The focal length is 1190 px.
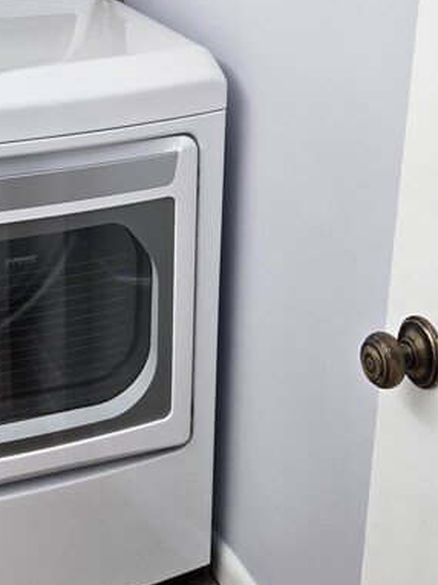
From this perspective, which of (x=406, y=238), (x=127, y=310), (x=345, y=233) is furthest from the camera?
(x=127, y=310)

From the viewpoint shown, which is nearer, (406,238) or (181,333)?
(406,238)

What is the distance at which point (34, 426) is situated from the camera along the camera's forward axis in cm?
186

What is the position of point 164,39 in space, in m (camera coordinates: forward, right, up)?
(1.85, -0.09, 0.40)

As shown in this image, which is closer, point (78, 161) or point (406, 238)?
point (406, 238)

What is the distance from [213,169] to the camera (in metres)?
1.83

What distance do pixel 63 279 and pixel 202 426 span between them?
378mm

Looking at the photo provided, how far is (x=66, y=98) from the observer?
64.8 inches

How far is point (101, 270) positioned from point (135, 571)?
1.80 ft

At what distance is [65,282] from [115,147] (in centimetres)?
23

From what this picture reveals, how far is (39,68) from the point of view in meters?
1.67

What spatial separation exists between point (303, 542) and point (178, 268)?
18.3 inches

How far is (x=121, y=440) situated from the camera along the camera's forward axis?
6.30 feet

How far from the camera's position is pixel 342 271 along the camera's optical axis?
5.34 feet

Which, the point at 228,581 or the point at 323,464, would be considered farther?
the point at 228,581

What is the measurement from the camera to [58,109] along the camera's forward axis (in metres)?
1.64

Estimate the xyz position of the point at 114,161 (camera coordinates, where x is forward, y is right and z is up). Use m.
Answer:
(1.73, -0.15, 0.19)

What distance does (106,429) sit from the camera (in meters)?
1.91

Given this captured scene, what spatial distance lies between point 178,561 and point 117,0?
40.3 inches

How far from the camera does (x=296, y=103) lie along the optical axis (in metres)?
1.68

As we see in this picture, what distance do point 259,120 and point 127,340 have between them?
42 cm

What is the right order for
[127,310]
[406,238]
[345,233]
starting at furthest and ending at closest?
[127,310], [345,233], [406,238]

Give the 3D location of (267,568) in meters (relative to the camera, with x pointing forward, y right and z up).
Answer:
(1.99, 0.08, -0.46)
